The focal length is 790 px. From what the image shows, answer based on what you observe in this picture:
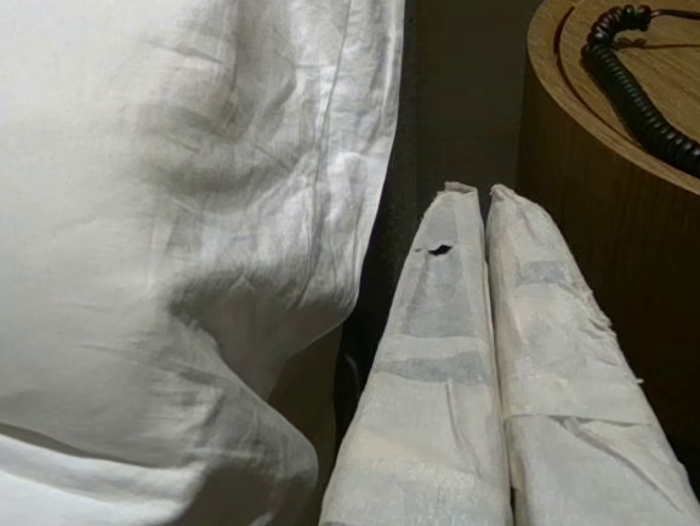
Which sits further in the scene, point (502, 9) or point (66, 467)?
point (502, 9)

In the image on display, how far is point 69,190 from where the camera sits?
11.66 inches

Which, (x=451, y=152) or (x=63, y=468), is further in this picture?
(x=451, y=152)

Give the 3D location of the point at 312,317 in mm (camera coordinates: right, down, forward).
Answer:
(-16, 25, 371)

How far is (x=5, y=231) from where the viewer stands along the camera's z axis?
0.288m

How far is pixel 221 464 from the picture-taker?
0.295 m

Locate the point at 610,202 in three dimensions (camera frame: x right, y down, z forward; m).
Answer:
(0.128, -0.030, 0.376)

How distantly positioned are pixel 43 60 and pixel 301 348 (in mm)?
166

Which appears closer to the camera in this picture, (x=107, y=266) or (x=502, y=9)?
(x=107, y=266)

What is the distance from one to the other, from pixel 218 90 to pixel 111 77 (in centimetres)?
4.5

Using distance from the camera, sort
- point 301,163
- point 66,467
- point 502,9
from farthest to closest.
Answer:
point 502,9
point 301,163
point 66,467

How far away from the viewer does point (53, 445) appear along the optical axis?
11.18 inches

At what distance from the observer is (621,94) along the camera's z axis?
1.307 ft

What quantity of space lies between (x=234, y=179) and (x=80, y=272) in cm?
8.3

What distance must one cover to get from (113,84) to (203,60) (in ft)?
0.138

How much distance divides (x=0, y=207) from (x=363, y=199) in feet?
0.525

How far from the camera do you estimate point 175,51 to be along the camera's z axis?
0.339 meters

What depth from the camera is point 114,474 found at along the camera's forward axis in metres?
0.283

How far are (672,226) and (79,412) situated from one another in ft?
0.856

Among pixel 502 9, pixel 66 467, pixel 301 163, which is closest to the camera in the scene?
pixel 66 467

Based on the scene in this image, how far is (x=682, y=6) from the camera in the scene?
19.51 inches

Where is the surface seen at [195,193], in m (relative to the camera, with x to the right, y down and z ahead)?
(-0.061, -0.028, 0.323)

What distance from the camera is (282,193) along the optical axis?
36.1 cm
